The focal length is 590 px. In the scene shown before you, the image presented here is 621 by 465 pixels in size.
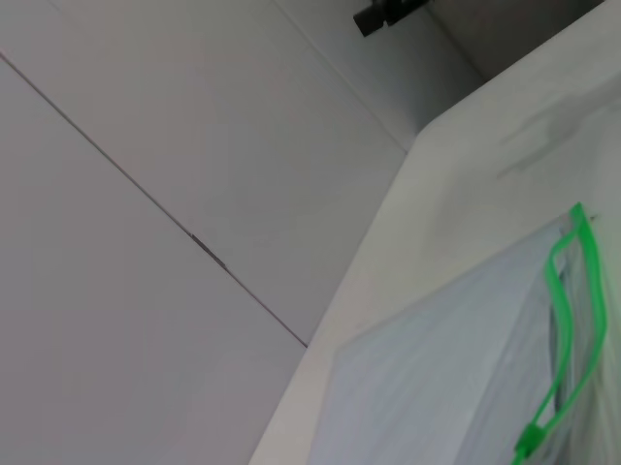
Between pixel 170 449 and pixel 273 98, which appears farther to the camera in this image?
pixel 273 98

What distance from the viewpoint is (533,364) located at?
331 mm

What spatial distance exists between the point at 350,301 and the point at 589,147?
10.43 inches

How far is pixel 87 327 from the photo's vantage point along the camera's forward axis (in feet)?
1.546

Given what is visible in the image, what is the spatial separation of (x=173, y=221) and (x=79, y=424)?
200 millimetres

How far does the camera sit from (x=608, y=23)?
0.669 m

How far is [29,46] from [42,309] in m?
0.237

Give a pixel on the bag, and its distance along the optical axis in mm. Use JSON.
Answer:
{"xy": [456, 379], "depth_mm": 374}

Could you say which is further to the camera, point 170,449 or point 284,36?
point 284,36

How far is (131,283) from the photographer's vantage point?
510mm

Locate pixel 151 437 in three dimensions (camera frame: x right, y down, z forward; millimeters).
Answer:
(-121, 161, 473)

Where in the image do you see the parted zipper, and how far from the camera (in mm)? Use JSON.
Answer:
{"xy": [568, 321], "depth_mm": 339}

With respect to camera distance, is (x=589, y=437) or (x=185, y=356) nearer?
(x=589, y=437)

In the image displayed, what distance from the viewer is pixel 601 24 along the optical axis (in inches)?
27.02

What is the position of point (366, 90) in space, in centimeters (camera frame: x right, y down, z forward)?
(9.1, -21.2, 86.8)

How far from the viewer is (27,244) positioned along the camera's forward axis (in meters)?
0.463

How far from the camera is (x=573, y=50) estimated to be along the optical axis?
0.688 metres

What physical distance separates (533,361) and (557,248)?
10.0cm

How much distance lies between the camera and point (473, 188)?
600 millimetres
